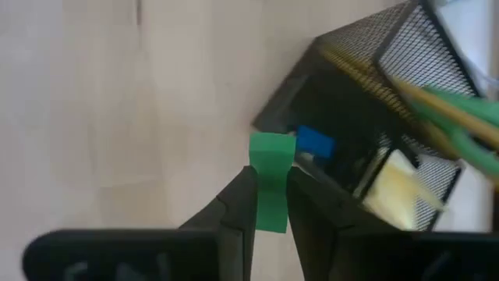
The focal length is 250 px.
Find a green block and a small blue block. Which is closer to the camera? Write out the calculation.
Green block: at (273, 147), depth ≈ 10.0 cm
Small blue block: at (316, 144), depth ≈ 22.9 cm
Comparison: 10.0 < 22.9
Closer: green block
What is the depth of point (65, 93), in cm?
16.5
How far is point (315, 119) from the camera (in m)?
0.231
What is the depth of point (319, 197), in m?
0.077
